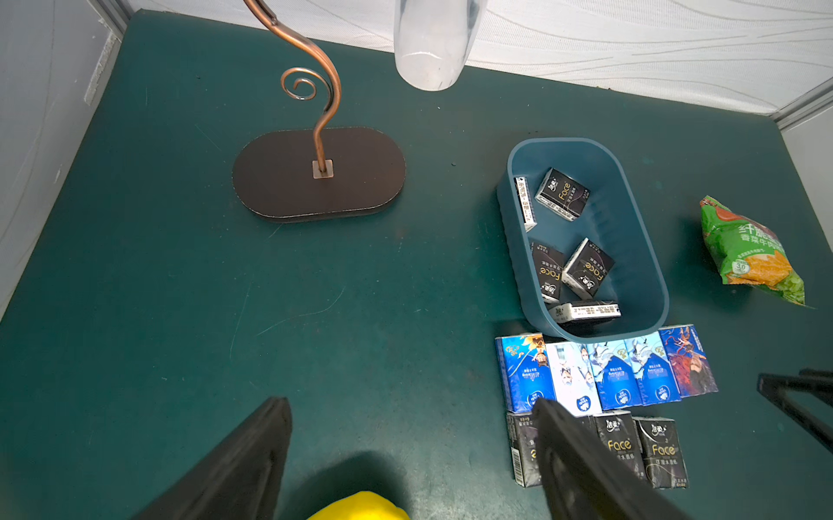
I need the approach-axis distance from the fingertips to the box at (681, 340).
1) 31.8 cm
2) 21.0 cm
-> 2
I need the approach-axis distance from the fingertips to the black packet at (657, 428).
1) 7.9 cm
2) 4.3 cm
3) 14.4 cm
4) 26.5 cm
-> 3
Before approaching the black packet at (657, 428), how far must I move horizontally and vertically to be lined up?
1) left 27.5 cm, up 22.4 cm
2) right 27.5 cm, up 22.4 cm
3) left 27.5 cm, down 22.4 cm
4) right 27.5 cm, down 22.4 cm
-> 4
In this wrist-cam shot, is the box at (681, 340) on the left or the right side of the fingers?
1) right
2) left
-> 1
